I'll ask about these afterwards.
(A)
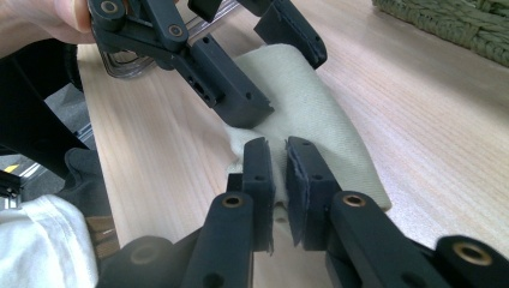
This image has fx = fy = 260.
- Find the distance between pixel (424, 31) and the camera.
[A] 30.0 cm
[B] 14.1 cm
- B
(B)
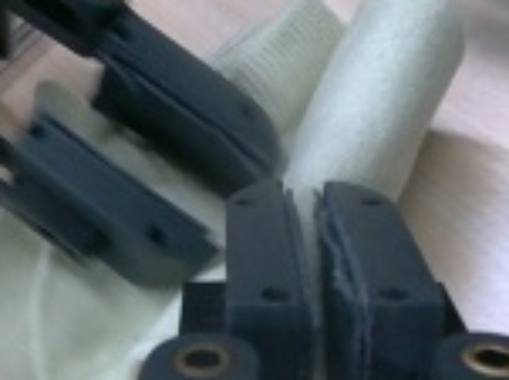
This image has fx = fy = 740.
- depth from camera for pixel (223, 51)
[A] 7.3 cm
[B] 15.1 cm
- B
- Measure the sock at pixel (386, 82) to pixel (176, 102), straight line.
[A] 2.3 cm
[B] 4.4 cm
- B
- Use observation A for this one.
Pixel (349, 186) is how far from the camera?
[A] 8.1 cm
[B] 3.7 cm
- A
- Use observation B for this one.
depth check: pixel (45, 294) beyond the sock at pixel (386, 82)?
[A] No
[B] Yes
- B
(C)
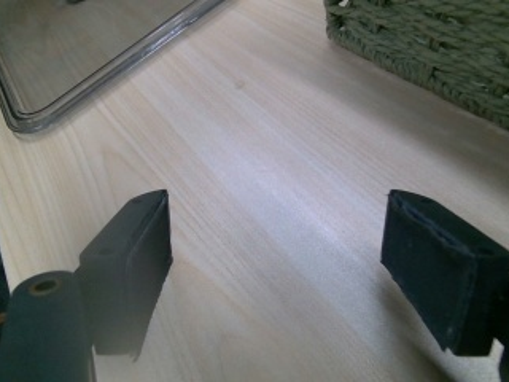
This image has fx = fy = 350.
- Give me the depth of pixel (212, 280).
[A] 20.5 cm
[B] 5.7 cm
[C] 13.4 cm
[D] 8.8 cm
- C
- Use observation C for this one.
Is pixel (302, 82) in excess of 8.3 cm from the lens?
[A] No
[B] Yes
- B
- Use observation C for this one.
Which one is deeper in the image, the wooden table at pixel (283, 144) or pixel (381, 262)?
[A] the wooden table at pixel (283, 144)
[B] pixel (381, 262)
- A
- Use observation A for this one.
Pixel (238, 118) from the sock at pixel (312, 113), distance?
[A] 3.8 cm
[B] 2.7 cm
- B
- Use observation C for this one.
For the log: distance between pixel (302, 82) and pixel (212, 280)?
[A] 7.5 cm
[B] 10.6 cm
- B
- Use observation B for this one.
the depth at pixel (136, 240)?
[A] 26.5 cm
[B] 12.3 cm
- B
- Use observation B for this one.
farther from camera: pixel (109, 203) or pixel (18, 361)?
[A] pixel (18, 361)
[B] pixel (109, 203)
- A
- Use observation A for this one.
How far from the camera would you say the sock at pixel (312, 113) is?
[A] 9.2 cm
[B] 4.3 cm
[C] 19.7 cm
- A
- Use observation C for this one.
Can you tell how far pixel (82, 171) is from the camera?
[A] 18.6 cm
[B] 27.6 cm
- A
